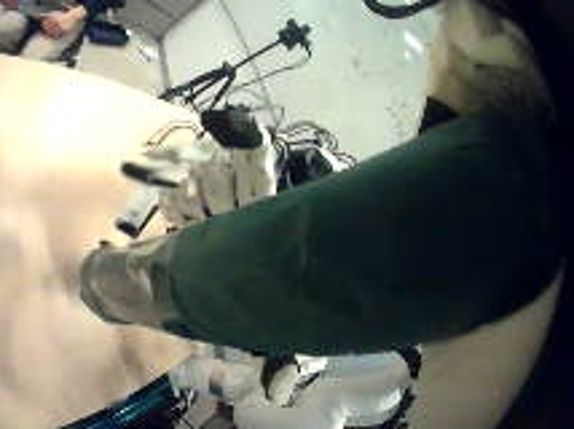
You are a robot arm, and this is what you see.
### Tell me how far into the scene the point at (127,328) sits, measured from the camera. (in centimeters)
28.0 cm.

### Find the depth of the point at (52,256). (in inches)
6.6 in, roughly.

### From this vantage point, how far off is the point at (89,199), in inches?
Its depth is about 9.9 in.

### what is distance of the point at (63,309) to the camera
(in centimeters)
It's 16.7 cm away.

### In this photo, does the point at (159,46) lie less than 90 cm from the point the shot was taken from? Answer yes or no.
No.

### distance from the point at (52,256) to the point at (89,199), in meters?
About 0.134 m apart.

